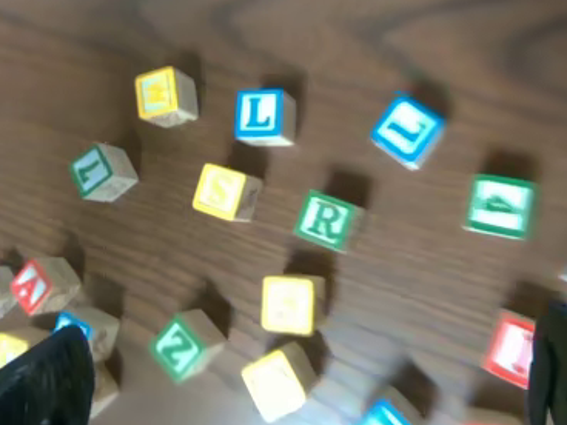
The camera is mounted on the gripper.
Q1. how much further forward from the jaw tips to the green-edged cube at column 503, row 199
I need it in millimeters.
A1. It's 161 mm.

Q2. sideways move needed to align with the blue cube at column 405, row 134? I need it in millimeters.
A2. 60 mm right.

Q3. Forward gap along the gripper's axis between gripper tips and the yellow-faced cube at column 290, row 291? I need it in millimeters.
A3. 163 mm in the pointing direction.

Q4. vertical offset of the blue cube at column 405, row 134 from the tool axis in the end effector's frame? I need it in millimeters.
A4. The gripper should go 27 mm down.

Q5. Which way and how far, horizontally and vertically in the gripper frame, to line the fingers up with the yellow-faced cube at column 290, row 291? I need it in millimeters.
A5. It's 5 mm left and 113 mm down.

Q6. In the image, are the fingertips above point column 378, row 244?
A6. No.

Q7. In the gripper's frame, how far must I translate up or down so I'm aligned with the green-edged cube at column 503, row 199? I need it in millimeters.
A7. It's 51 mm down.

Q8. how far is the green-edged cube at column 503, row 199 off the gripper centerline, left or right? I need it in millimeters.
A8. Best guess: 107 mm right.

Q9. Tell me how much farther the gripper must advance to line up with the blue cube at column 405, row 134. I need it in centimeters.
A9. 19.3 cm.

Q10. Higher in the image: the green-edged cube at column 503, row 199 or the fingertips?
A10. The green-edged cube at column 503, row 199 is higher in the image.

